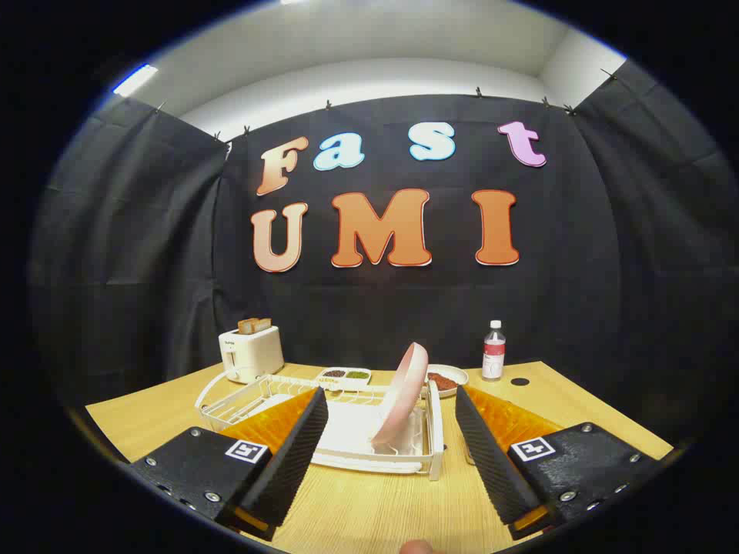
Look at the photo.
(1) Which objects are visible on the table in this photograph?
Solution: Toaster, dish rack, pink dish, bottle, small food dishes
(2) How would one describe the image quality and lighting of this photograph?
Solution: Brightly lit, fisheye distortion, slightly soft
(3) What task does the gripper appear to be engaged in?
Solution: Placing or retrieving a dish at a rack
(4) I'm wondering how far the surface at (369,379) is from the round pink plate located at (402,394). Answer in inches.
Solution: 16.9 in
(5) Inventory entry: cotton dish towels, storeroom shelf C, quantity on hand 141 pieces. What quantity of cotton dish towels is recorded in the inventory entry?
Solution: The recorded quantity is 141 pieces.
(6) The surface at (486,325) and the round pink plate located at (402,394): which of them is farther from the lens?
Solution: the surface at (486,325)
